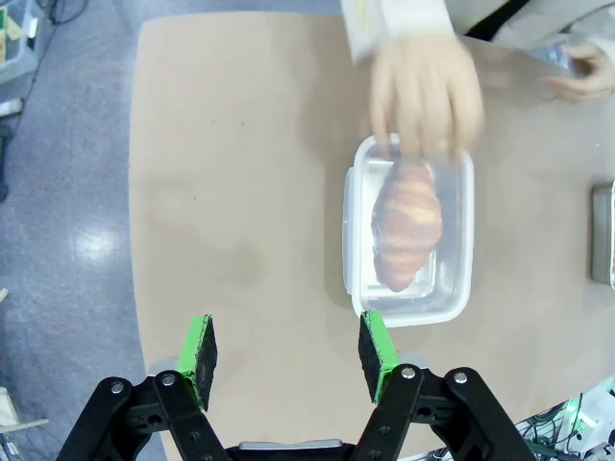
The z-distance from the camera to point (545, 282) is 17in.
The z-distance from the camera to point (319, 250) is 15in.
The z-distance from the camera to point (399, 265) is 14in.
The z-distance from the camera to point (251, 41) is 14in.
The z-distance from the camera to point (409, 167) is 14in.
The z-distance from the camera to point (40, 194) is 43in.
